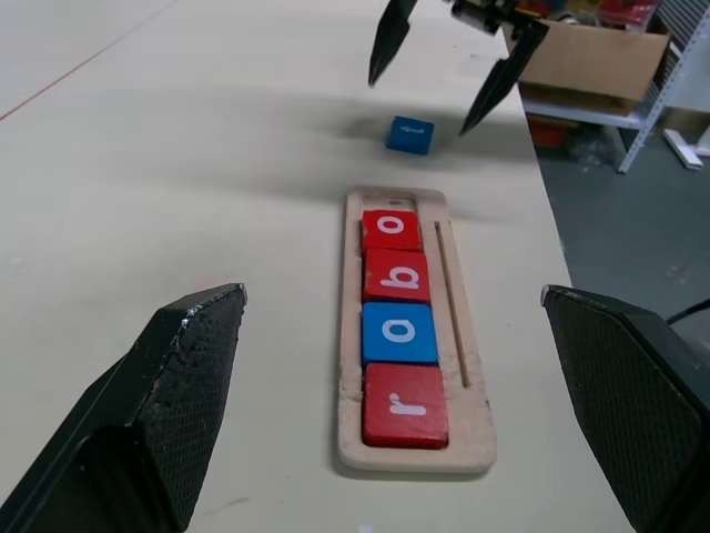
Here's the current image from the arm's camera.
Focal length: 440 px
Operator: Looking at this photo, what's the depth of pixel (589, 323) in centimeters? A rough figure will do. Answer in JSON.
Robot: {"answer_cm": 8}
Operator: Looking at this photo, what's the depth of pixel (281, 380) in centimeters? A rough figure will do. Answer in JSON.
Robot: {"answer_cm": 18}
Operator: Looking at this photo, what's the depth of pixel (41, 395) in centimeters? A rough figure will do. Answer in JSON.
Robot: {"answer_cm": 17}
Operator: Looking at this photo, what's the depth of pixel (478, 243) in centimeters? A rough figure will do. Answer in JSON.
Robot: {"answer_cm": 25}
Operator: Looking at this photo, what's the depth of pixel (504, 355) in centimeters? A rough figure will do. Answer in JSON.
Robot: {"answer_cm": 20}
Operator: Looking at this photo, what's the depth of pixel (82, 82) in centimeters? A rough figure will do. Answer in JSON.
Robot: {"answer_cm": 35}
Operator: Under 30 cm from the camera, pixel (327, 510)? Answer in JSON.
Robot: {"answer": true}
Operator: Now find how far pixel (41, 395) is from pixel (504, 355). (Unit: centimeters) A rough figure will do. Answer in JSON.
Robot: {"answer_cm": 19}
